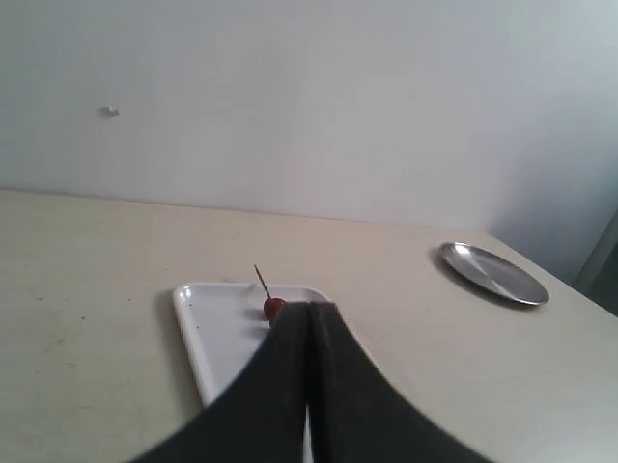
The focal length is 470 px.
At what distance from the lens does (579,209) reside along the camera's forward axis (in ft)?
4.22

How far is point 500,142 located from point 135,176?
73.3cm

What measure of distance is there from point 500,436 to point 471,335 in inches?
6.87

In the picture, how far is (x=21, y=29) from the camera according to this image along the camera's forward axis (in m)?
0.53

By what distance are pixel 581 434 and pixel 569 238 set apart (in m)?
0.95

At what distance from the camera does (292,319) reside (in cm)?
10.3

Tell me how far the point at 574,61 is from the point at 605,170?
0.40 metres

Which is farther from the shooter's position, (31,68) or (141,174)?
(141,174)

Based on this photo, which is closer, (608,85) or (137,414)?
(137,414)

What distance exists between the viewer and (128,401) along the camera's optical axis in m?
0.37

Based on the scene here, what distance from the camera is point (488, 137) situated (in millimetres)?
979

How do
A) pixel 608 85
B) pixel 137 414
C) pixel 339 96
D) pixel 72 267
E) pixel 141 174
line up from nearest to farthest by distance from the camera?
pixel 137 414
pixel 72 267
pixel 141 174
pixel 339 96
pixel 608 85

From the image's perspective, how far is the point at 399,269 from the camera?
0.75m

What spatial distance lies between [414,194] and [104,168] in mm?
581

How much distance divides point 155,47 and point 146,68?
0.03 m

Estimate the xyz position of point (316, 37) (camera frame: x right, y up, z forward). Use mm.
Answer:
(13, 252, 697)

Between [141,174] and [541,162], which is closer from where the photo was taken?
[141,174]

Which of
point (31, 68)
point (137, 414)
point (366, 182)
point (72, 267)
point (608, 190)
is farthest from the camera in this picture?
point (608, 190)

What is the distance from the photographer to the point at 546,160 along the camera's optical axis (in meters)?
1.11

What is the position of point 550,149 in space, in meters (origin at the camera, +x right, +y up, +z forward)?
(0.557, 0.137, 1.097)

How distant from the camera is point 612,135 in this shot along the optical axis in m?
1.19

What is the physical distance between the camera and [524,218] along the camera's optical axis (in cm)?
118.3

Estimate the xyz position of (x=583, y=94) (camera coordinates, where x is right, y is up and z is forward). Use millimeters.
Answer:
(607, 254, 1055)
